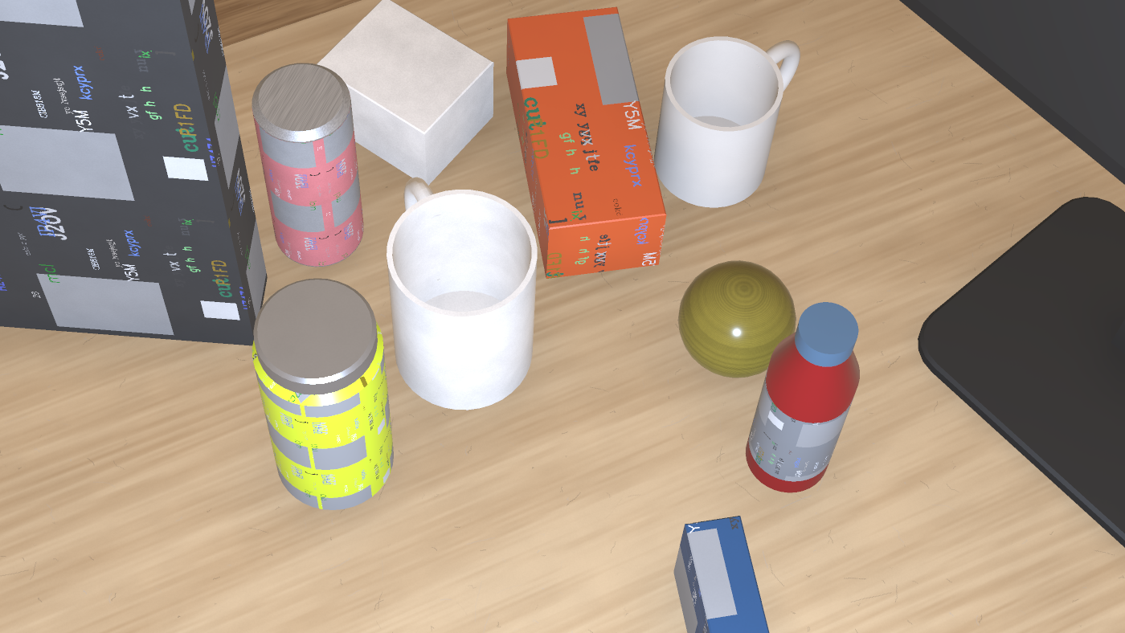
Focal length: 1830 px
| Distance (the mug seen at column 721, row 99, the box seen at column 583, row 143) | 11.0 centimetres |
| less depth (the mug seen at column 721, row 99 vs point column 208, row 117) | point column 208, row 117 |
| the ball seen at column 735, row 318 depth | 100.7 centimetres |
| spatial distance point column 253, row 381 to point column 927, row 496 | 38.7 centimetres |
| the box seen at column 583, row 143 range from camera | 107.2 centimetres |
